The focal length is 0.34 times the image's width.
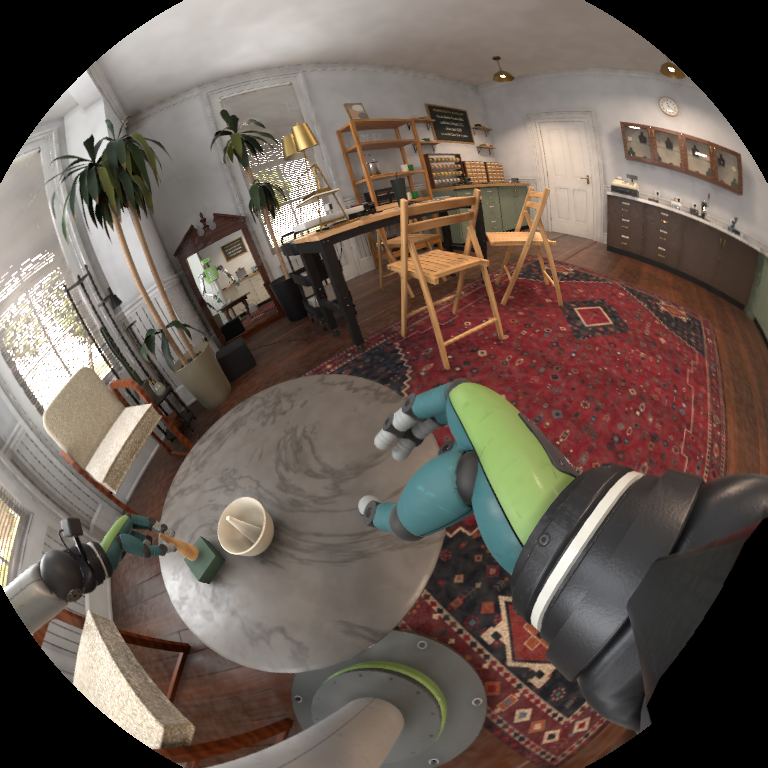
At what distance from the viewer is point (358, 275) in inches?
117.86

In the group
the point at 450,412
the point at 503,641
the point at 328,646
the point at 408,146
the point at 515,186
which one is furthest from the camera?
the point at 515,186

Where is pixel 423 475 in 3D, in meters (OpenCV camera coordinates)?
(0.016, 0.037, 0.101)

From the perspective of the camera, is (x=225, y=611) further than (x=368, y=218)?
No

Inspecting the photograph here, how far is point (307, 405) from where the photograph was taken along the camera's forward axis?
2.083ft

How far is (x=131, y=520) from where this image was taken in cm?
24.4

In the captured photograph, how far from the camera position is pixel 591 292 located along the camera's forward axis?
5.141 feet

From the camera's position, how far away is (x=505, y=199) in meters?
2.946

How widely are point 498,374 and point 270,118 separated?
3.206 m

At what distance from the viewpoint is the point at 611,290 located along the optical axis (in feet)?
5.037

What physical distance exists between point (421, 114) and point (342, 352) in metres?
3.662

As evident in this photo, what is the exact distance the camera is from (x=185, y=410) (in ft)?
5.008

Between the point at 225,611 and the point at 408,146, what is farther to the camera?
the point at 408,146

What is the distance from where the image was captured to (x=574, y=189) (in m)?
2.478

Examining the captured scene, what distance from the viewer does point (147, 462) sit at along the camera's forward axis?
128.7 cm

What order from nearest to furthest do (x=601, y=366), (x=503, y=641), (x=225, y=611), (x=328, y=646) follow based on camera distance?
(x=328, y=646) < (x=225, y=611) < (x=503, y=641) < (x=601, y=366)

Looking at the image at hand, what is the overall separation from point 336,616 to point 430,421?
1.083 ft

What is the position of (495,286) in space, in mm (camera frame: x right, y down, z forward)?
(923, -807, 1923)

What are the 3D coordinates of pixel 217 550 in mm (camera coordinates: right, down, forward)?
(-328, 328, 367)

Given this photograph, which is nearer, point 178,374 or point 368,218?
point 368,218

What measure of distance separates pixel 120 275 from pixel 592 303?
3.422m

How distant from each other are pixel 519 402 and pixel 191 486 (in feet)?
3.958

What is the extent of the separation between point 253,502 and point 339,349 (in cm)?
139.8
